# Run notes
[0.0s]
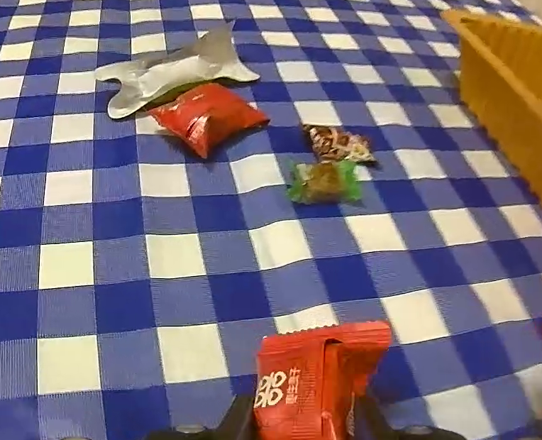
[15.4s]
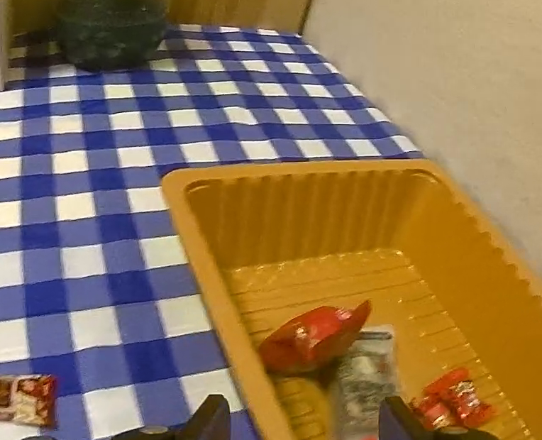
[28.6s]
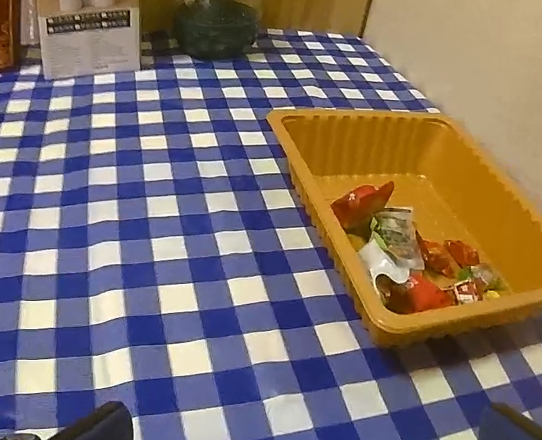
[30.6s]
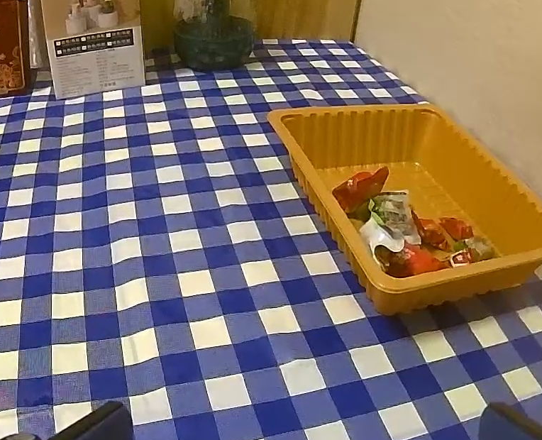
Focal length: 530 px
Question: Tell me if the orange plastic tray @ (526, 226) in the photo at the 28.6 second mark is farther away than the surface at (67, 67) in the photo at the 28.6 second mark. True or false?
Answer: False.

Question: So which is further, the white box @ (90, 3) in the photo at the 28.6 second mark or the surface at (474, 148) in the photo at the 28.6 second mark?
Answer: white box @ (90, 3) in the photo at the 28.6 second mark

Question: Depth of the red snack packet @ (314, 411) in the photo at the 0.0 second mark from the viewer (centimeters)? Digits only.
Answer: 13.2

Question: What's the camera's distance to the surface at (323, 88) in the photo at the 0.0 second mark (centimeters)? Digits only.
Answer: 38.5

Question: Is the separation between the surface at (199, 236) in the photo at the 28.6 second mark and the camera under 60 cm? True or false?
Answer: True.

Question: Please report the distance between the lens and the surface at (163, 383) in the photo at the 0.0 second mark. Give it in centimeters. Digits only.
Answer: 21.0

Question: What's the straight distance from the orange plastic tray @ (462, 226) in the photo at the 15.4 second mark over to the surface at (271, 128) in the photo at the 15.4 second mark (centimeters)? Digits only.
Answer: 21.6

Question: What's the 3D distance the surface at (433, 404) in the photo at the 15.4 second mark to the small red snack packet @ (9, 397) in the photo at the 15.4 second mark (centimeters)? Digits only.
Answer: 23.0

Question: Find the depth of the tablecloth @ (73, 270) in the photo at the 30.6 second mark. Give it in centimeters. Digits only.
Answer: 43.9

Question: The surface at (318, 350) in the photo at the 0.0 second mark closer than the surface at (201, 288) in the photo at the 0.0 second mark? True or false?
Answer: True.

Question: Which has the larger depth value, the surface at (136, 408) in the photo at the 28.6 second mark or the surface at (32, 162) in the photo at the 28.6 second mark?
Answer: surface at (32, 162) in the photo at the 28.6 second mark

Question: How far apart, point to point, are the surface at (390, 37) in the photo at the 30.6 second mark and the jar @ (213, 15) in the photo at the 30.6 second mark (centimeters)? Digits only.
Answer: 30.3

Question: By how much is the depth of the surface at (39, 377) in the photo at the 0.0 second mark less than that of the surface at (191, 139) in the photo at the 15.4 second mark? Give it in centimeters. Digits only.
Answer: 25.6

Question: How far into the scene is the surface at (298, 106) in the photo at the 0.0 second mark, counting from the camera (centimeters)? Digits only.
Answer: 36.2

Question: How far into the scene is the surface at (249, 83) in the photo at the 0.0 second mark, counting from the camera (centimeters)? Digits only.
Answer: 37.4

